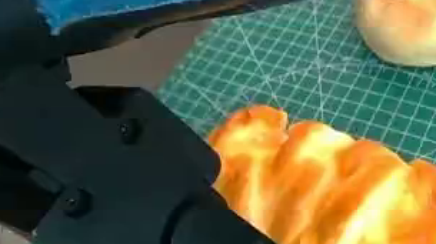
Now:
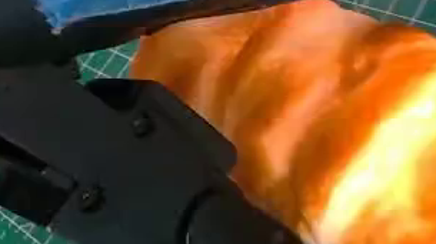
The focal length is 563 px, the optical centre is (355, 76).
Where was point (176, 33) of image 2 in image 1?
[229, 140]
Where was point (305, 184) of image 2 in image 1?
[327, 226]
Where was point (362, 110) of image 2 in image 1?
[356, 186]
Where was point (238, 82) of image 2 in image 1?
[277, 170]
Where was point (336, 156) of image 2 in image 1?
[344, 210]
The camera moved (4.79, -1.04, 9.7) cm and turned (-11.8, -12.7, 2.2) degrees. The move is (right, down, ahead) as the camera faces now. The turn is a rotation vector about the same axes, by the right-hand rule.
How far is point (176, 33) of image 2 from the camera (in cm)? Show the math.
Same point in image 1: (229, 140)
Lens distortion: small
Corrected for the turn = (229, 140) rotated by (11.8, 12.7, -2.2) degrees = (357, 25)
Shift in x = 357 - 176 = 181 px
Pixels from centre = 357 - 355 = 2 px
Depth = (focal length * move right - pixels from centre * move ahead) / shift = (563 * 4.79 - 2 * 9.7) / 181 = (2696.77 - 19.4) / 181 = 2677.37 / 181 = 14.8 cm
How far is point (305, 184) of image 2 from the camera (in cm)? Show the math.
Same point in image 1: (327, 226)
Lens distortion: small
Corrected for the turn = (327, 226) rotated by (11.8, 12.7, -2.2) degrees = (456, 106)
Shift in x = 456 - 305 = 151 px
Pixels from centre = 456 - 355 = 101 px
Depth = (focal length * move right - pixels from centre * move ahead) / shift = (563 * 4.79 - 101 * 9.7) / 151 = (2696.77 - 979.7) / 151 = 1717.07 / 151 = 11.4 cm
